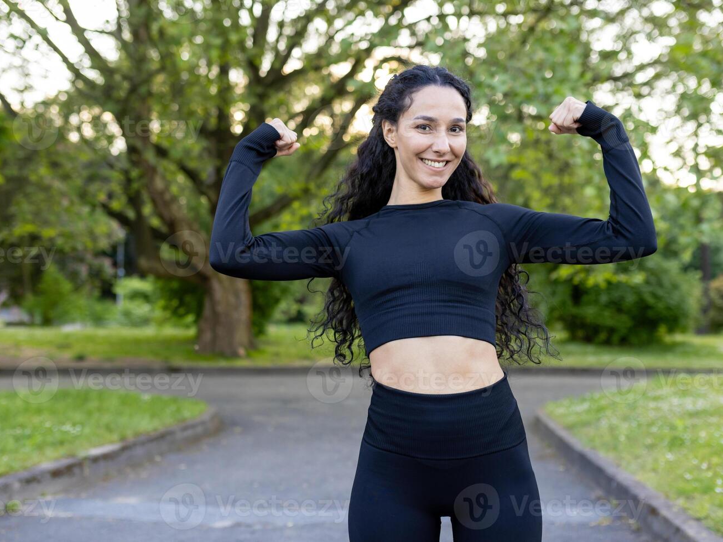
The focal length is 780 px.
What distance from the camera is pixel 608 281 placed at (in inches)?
819

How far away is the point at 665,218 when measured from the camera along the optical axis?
13.9 meters

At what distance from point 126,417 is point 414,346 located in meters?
6.92

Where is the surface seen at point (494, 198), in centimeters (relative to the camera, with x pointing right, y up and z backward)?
(48, 26, -279)

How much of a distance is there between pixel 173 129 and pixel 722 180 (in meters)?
9.35

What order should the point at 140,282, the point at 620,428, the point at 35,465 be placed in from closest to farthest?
the point at 35,465 < the point at 620,428 < the point at 140,282

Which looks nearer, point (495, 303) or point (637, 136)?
point (495, 303)

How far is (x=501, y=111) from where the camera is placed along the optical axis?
9244 mm

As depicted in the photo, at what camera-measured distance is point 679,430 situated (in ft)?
24.6

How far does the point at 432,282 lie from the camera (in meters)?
2.20

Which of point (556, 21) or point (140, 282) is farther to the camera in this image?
point (140, 282)

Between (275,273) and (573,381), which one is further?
(573,381)

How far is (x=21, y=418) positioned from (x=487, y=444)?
7200 mm

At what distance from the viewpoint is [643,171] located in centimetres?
975

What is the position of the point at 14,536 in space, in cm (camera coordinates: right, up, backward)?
(-216, -165, -486)

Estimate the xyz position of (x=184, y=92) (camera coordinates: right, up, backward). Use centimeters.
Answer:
(-306, 308, -1348)

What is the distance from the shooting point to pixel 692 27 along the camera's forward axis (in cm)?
1077

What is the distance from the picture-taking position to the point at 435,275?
7.22 ft

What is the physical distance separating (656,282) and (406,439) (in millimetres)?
20366

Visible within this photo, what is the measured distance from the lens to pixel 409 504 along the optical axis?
2173 mm

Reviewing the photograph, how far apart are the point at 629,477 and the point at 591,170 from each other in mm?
4685

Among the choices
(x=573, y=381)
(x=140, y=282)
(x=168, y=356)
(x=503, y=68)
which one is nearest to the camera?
(x=503, y=68)

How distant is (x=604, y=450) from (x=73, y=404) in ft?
20.2
